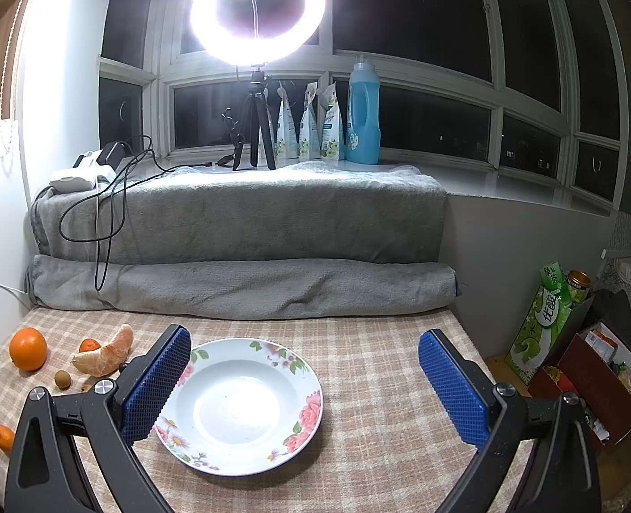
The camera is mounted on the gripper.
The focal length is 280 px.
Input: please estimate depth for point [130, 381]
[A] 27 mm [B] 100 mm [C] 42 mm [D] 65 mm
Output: [D]
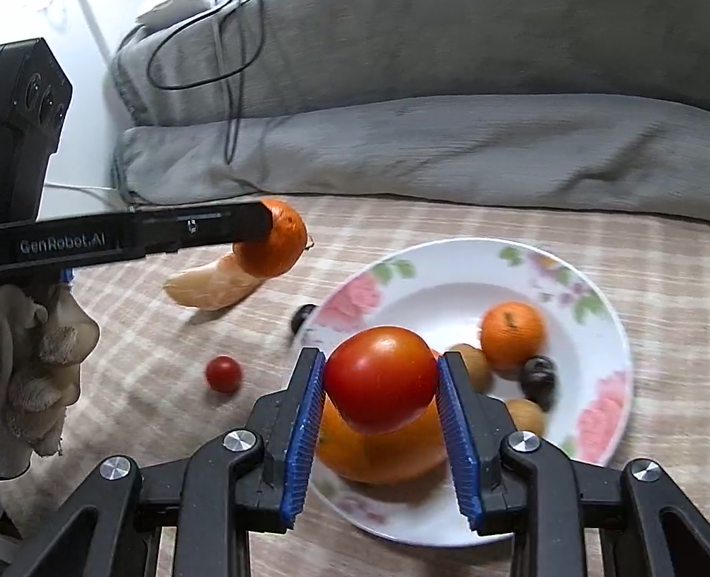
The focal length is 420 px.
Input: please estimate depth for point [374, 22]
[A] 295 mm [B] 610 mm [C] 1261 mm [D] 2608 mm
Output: [A]
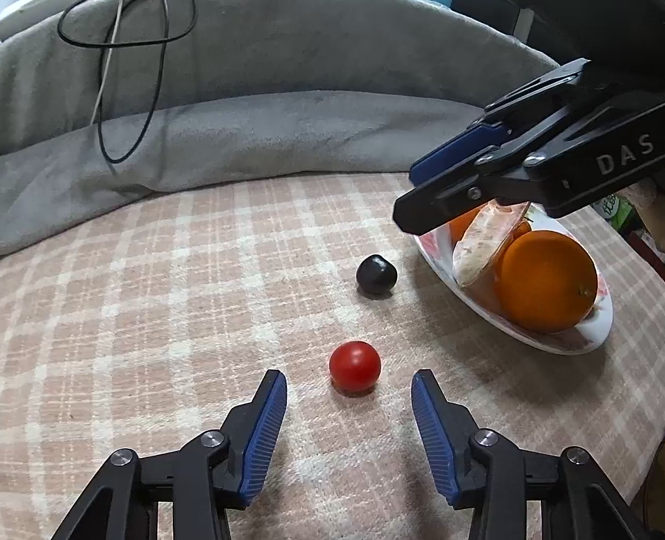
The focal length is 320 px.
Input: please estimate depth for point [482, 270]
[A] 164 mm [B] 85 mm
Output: [A]
